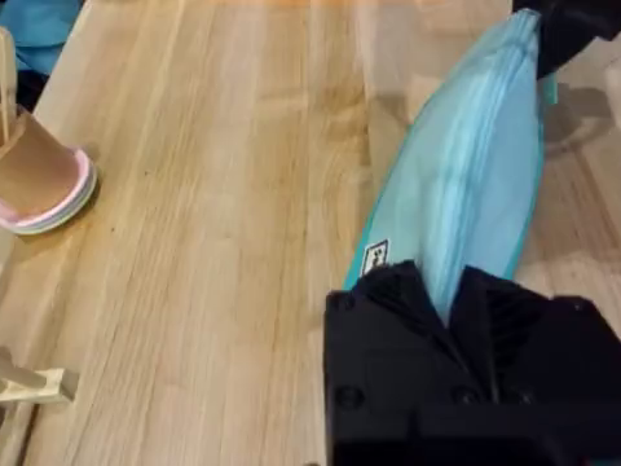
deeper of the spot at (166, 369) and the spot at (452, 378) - The spot at (166, 369).
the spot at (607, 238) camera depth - 0.27 metres.
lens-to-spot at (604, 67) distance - 0.34 metres.
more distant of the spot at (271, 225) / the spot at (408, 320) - The spot at (271, 225).
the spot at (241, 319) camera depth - 0.29 metres.
